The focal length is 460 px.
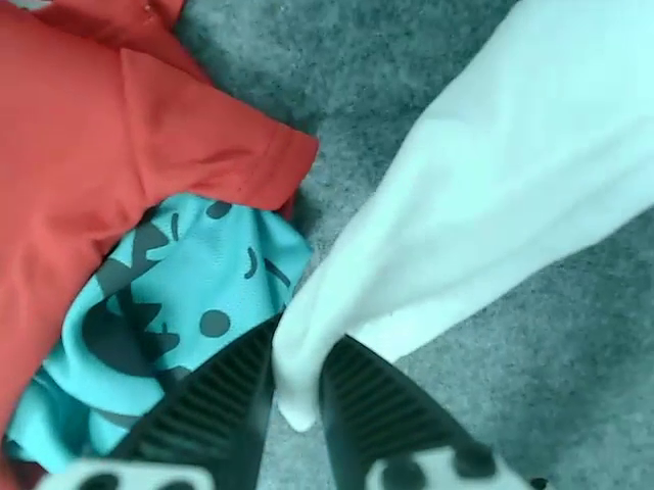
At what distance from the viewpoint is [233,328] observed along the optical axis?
14.8cm

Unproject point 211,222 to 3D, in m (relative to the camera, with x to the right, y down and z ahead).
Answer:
(-0.037, -0.008, 0.150)

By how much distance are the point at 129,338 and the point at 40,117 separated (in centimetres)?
7.2

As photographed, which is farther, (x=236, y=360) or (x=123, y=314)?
(x=123, y=314)

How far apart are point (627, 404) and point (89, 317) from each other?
0.830ft

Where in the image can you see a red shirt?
[103, 134]

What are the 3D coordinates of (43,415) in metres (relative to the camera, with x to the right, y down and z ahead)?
(-0.089, 0.053, 0.145)

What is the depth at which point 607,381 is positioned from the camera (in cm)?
22.9

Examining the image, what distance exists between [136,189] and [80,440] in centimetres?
8.4

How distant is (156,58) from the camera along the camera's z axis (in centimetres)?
14.3

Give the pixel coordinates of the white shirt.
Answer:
(491, 204)

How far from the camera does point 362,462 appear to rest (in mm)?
83

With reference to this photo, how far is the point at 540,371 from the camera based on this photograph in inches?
8.86

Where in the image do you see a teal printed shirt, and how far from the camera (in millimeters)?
(175, 307), 157 millimeters

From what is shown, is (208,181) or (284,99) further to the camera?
(284,99)

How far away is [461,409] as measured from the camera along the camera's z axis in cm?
23.1

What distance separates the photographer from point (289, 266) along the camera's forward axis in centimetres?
16.3

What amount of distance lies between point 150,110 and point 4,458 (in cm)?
12.6

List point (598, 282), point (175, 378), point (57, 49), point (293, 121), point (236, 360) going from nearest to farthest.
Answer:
1. point (236, 360)
2. point (57, 49)
3. point (175, 378)
4. point (293, 121)
5. point (598, 282)

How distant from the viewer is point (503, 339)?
8.55 inches
